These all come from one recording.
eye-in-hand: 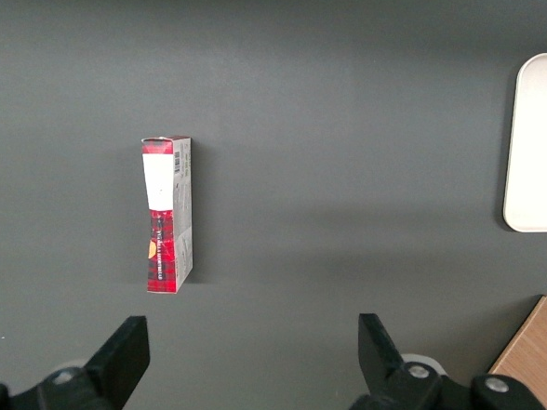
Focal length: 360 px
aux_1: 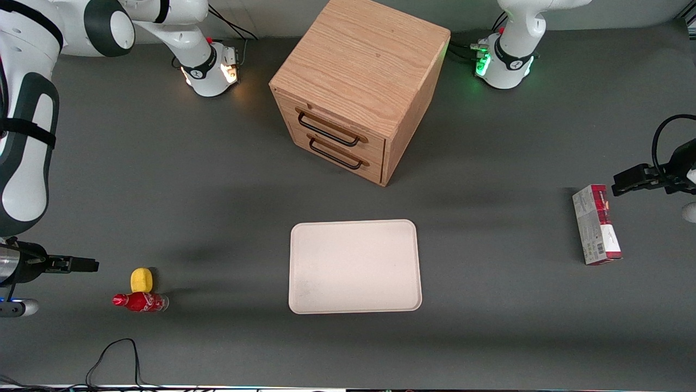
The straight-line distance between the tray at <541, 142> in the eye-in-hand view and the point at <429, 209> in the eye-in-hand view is 7.5in.
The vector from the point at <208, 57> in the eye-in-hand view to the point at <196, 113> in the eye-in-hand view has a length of 3.1in.
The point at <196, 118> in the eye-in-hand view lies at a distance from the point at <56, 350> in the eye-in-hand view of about 17.3in.
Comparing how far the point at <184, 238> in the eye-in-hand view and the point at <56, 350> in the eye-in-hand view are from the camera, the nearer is the point at <184, 238> in the eye-in-hand view.
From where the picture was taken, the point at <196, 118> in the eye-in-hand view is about 20.4in away.
